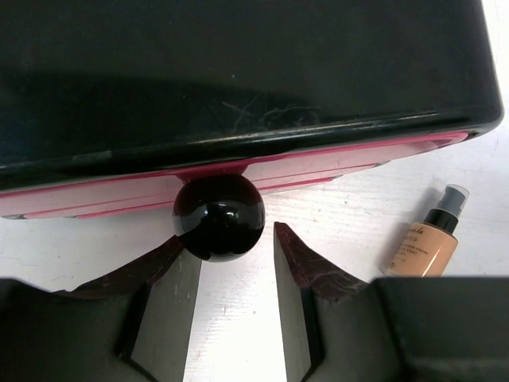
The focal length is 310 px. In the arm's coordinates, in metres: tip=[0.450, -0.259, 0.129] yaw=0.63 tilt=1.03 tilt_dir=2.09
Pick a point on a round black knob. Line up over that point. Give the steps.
Round black knob: pixel (218, 210)
Where the gripper would land: (237, 229)
Gap right in the image ≈ -0.012 m
Gap up in the image ≈ 0.005 m
Image right, in the arm's axes = (cos(yaw), sin(yaw)) = (cos(0.63), sin(0.63)) = (0.808, 0.589)
Image up, in the arm's axes = (-sin(yaw), cos(yaw)) = (-0.589, 0.808)
Move = gap right · image right + gap up · image up = -0.012 · (0.808, 0.589) + 0.005 · (-0.589, 0.808) = (-0.013, -0.003) m
Target = tip + move = (0.450, -0.259) + (-0.013, -0.003) = (0.437, -0.262) m
Length of the move = √((-0.013)² + (-0.003)²) = 0.013 m
Lined up to begin with (within 0.02 m)? 0.013 < 0.02, so yes
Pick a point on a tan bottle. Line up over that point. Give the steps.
Tan bottle: pixel (425, 252)
Where the gripper would land: (237, 229)
Gap right in the image ≈ 0.157 m
Gap up in the image ≈ -0.017 m
Image right, in the arm's axes = (cos(yaw), sin(yaw)) = (cos(0.63), sin(0.63)) = (0.808, 0.589)
Image up, in the arm's axes = (-sin(yaw), cos(yaw)) = (-0.589, 0.808)
Move = gap right · image right + gap up · image up = 0.157 · (0.808, 0.589) + (-0.017) · (-0.589, 0.808) = (0.137, 0.079) m
Target = tip + move = (0.450, -0.259) + (0.137, 0.079) = (0.587, -0.180) m
Length of the move = √(0.137² + 0.079²) = 0.158 m
Lined up to begin with (within 0.02 m)? 0.158 ≥ 0.02, so no
